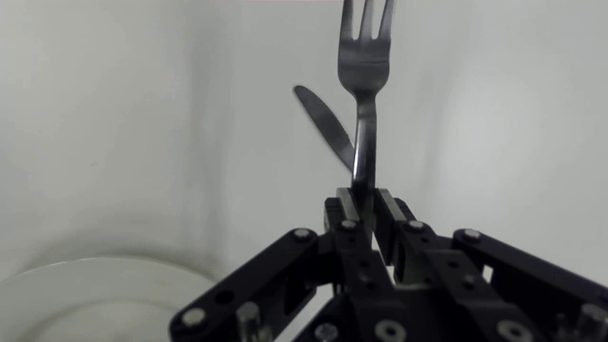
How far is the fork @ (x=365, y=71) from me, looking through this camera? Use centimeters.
I'd say 16.3 cm.

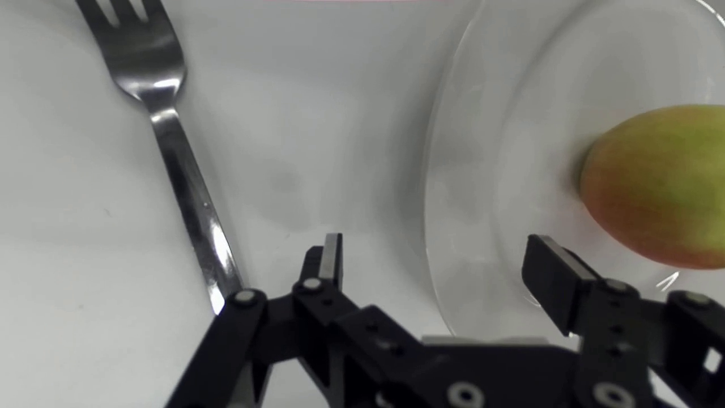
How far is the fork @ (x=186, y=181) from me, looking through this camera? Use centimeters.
I'd say 14.8 cm.

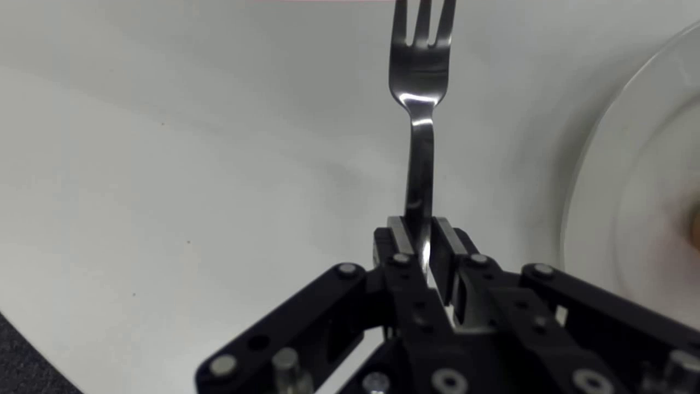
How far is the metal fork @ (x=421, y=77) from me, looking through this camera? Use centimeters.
I'd say 16.5 cm.

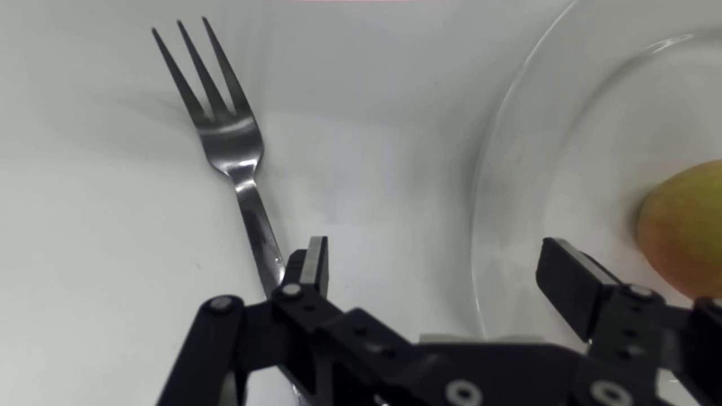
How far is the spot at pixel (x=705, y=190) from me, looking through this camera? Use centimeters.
I'd say 16.2 cm.

